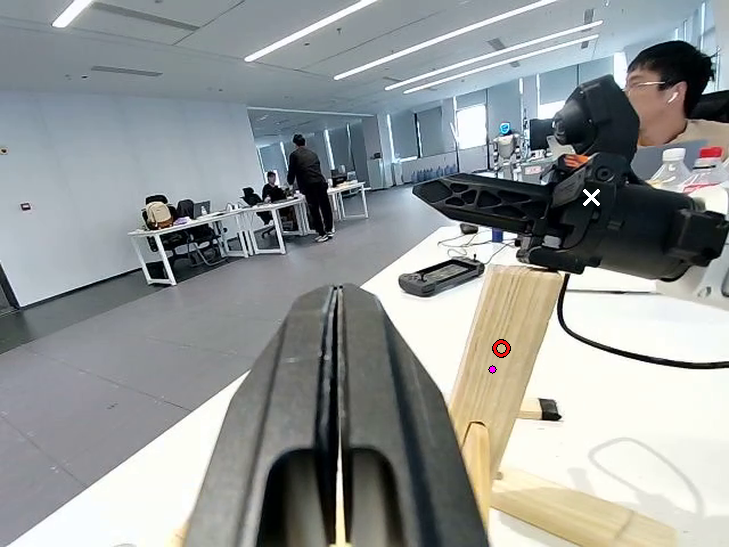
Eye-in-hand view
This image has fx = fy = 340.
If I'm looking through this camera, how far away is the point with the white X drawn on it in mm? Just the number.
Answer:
183
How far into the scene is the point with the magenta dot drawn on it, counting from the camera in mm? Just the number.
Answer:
220
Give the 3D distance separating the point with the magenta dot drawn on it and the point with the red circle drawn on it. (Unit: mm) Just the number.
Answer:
16
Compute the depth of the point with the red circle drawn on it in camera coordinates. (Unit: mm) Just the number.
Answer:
216
